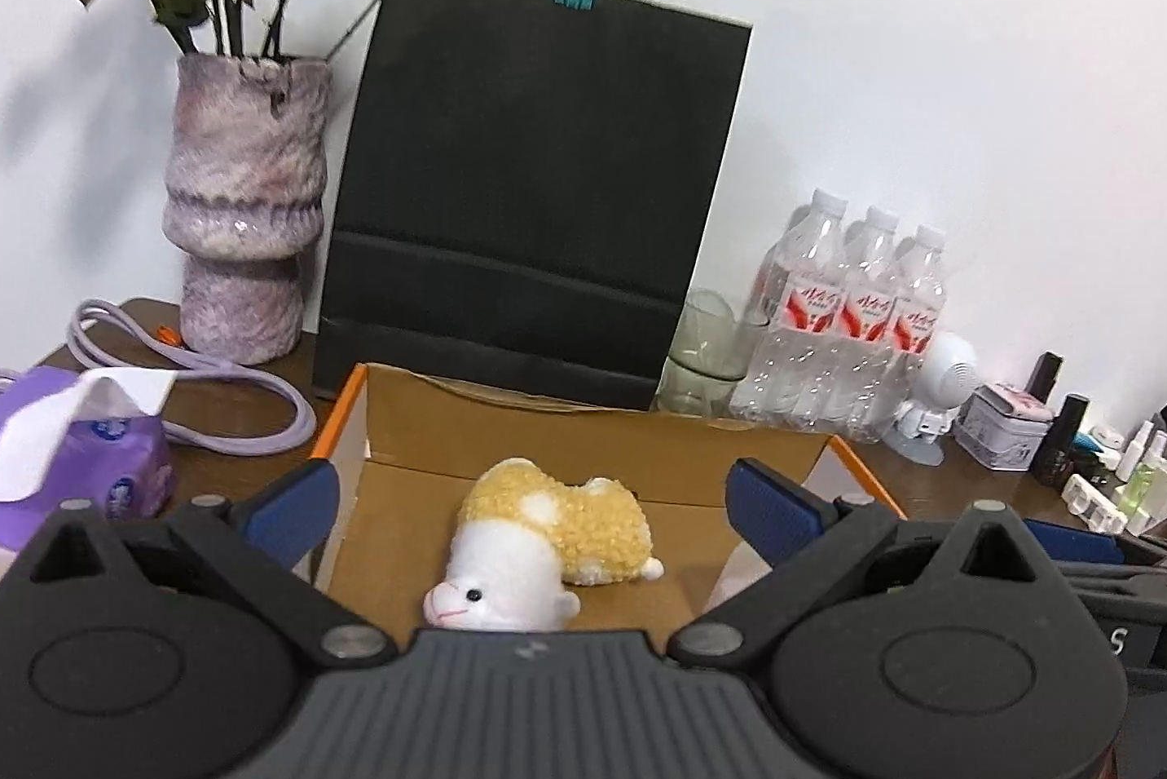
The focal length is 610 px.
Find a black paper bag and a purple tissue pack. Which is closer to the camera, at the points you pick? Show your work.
Black paper bag: pixel (535, 150), depth ≈ 39.7 cm
Purple tissue pack: pixel (114, 463), depth ≈ 23.3 cm
Depths: 23.3 < 39.7
Answer: purple tissue pack
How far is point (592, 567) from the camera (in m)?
0.29
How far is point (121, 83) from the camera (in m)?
0.47
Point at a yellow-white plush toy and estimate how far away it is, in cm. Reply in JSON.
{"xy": [530, 533], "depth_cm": 28.0}
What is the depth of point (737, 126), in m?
0.49
